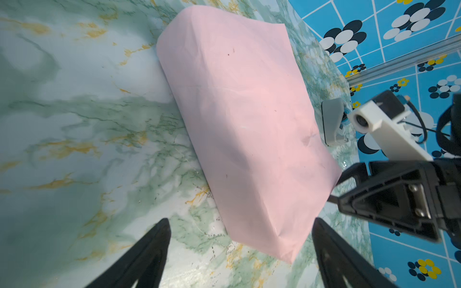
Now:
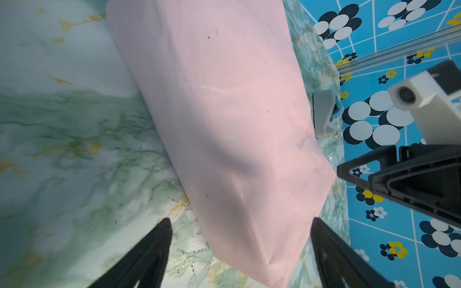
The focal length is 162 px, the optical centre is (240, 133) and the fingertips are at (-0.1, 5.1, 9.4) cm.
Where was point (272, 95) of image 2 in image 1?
[277, 97]
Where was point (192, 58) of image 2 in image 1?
[215, 69]
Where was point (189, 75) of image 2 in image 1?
[213, 82]
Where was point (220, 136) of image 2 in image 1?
[237, 125]
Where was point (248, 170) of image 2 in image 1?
[259, 155]
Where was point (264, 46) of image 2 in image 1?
[269, 59]
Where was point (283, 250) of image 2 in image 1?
[292, 227]
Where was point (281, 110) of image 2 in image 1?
[285, 109]
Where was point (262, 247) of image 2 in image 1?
[272, 220]
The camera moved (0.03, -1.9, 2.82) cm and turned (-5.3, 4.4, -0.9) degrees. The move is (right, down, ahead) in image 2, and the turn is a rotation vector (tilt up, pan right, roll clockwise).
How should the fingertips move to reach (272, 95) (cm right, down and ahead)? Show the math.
Same point in image 1: (277, 97)
Lens distortion: small
With the camera's turn undone = (277, 97) rotated by (5.3, -4.4, 0.9) degrees = (266, 82)
Shift in y = 82 - 95 = -13 px
Pixels from centre = 82 - 133 = -51 px
Depth = (focal length * move down - pixels from centre * move ahead) / shift = (162 * (-1.9) - (-51) * 2.82) / (-13) = (-307.8 - (-143.82)) / (-13) = -163.98 / (-13) = 12.6 cm
Right of the camera: about 2.5 cm
Down from the camera: about -2.8 cm
Offset = (right, down, depth) - fingertips = (2.5, -2.8, 12.6) - (-0.1, 5.1, 9.4) = (2.6, -7.9, 3.2) cm
Would closing now pinch that exact spot? no
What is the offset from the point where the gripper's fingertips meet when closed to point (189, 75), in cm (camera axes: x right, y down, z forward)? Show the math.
Same point in image 1: (213, 82)
Lens distortion: small
With the camera's turn undone = (213, 82) rotated by (5.3, -4.4, 0.9) degrees = (200, 63)
Shift in y = 63 - 75 = -12 px
Pixels from centre = 63 - 133 = -70 px
Depth = (focal length * move down - pixels from centre * move ahead) / shift = (162 * (-1.9) - (-70) * 2.82) / (-12) = (-307.8 - (-197.4)) / (-12) = -110.4 / (-12) = 9.2 cm
Right of the camera: about -3.0 cm
Down from the camera: about -3.1 cm
Offset = (right, down, depth) - fingertips = (-3.0, -3.1, 9.2) - (-0.1, 5.1, 9.4) = (-2.9, -8.2, -0.2) cm
Would closing now pinch that exact spot? no
